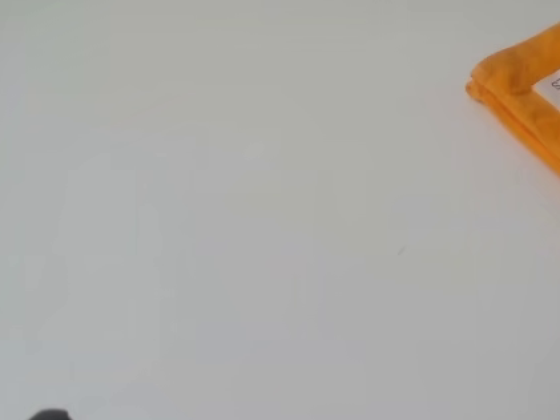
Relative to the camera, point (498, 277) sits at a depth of 443 mm.
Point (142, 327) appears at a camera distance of 442 mm.
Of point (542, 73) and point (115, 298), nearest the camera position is point (115, 298).
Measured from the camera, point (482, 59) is 560 mm away.
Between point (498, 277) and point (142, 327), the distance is 196 mm.
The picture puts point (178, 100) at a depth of 562 mm.
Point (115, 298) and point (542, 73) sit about 306 mm from each other.
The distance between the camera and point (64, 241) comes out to 488 mm.
